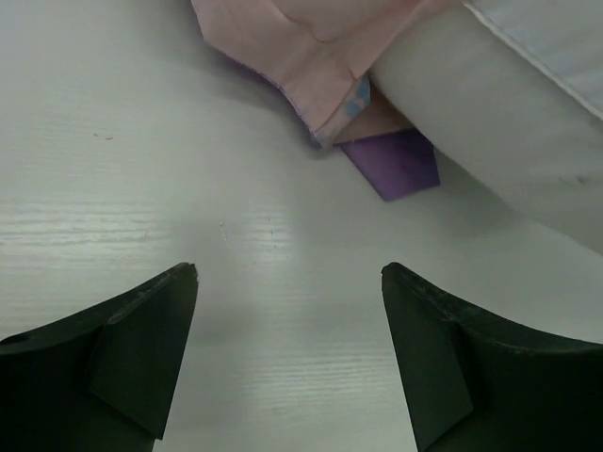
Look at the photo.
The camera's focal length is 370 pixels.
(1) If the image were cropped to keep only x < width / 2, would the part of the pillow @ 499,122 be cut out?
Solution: Yes.
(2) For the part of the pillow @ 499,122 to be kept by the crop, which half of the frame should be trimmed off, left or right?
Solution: Left.
